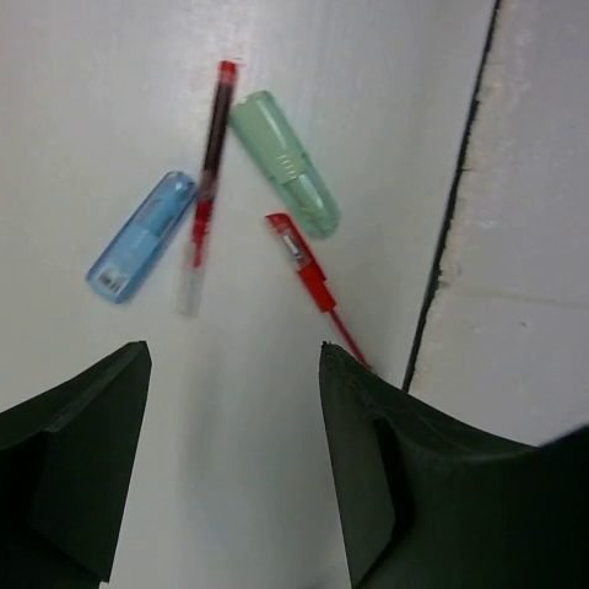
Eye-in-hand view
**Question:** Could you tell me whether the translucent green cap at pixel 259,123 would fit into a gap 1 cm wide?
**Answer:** No.

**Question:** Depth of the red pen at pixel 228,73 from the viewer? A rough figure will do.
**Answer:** 26 cm.

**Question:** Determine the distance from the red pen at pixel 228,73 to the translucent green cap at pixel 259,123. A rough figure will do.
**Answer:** 3 cm.

